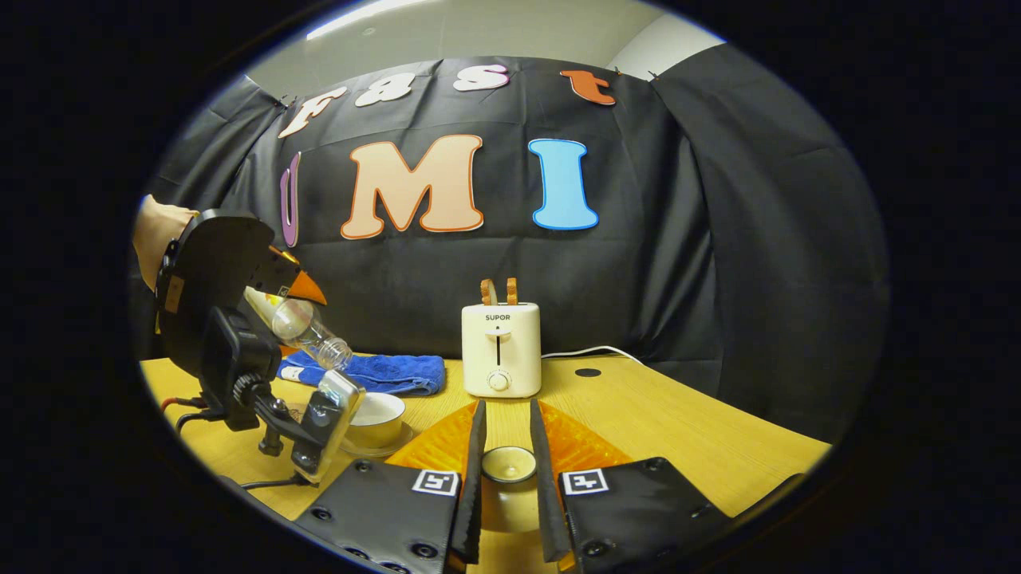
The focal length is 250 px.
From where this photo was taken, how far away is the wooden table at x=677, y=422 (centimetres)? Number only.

24.6

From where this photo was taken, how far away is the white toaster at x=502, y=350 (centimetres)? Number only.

38.7

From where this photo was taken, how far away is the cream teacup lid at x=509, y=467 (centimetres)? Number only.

9.2

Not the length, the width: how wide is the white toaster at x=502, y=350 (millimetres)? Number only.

126

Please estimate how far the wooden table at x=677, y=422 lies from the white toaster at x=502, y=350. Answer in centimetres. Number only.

29.0

